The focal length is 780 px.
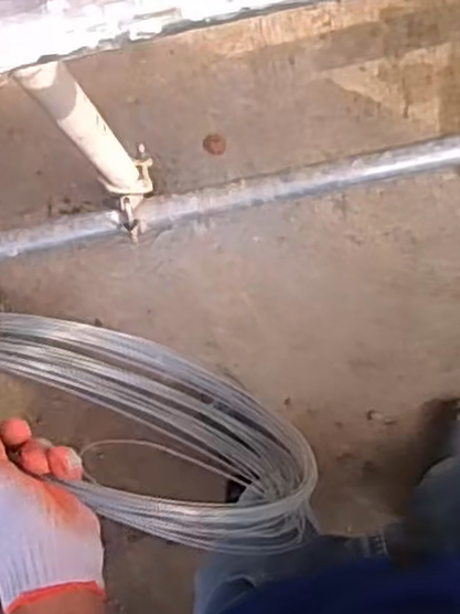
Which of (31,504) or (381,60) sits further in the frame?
(381,60)

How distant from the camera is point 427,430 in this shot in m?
1.468

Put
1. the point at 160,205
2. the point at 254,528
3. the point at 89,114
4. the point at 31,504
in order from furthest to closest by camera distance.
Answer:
the point at 160,205 > the point at 89,114 > the point at 254,528 > the point at 31,504

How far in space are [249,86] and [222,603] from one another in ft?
3.675

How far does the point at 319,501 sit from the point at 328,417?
16.9 cm

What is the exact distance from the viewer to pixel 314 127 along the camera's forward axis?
153.7 centimetres

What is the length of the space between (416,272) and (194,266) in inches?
16.86

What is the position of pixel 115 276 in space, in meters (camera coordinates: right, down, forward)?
(-0.230, -0.060, 1.563)

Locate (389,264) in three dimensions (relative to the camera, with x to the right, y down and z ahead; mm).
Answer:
(309, -82, 1521)

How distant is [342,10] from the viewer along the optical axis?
60.56 inches

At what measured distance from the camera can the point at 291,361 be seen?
153.0 cm

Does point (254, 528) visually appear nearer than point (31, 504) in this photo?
No

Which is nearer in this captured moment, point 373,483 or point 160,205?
point 160,205

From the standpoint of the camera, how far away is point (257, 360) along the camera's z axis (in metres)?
1.534

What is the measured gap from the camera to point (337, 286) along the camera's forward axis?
1.531 meters

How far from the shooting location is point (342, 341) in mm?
1526

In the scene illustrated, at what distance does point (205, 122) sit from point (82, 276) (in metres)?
0.393

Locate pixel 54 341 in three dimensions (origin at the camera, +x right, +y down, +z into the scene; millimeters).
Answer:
(-205, 41, 911)

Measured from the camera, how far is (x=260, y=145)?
153.7 cm

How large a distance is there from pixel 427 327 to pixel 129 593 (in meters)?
0.785

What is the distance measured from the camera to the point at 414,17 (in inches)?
60.02

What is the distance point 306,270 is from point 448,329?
0.964 ft

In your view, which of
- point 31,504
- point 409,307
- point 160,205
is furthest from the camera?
point 409,307
